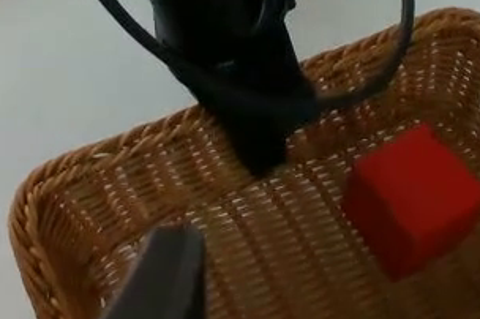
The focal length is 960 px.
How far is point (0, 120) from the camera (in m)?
0.577
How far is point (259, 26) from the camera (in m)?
0.433
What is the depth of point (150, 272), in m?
0.100
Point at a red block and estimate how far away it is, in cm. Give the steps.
Position in the image: (414, 201)
Opposite edges: (361, 235), (464, 164)
Size in the image = √((464 − 361)² + (235 − 164)²) = 125 px
Actual size ≈ 6.8 cm
Depth = focal length × actual size ÷ size in the image = 960 × 6.8 ÷ 125 = 52.2 cm
